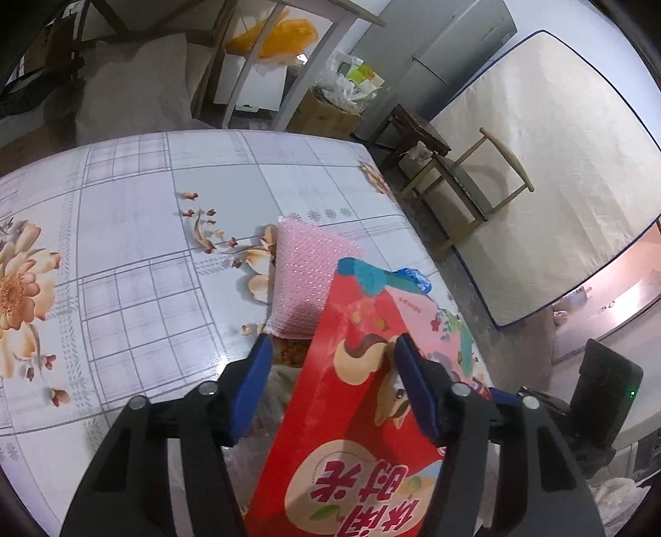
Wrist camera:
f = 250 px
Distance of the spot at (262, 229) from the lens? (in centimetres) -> 22.4 cm from the camera.
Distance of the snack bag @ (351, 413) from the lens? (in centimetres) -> 9.8 cm from the camera.
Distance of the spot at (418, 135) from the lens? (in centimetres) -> 112.8 cm from the camera.
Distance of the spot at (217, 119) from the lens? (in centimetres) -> 95.2 cm from the camera.
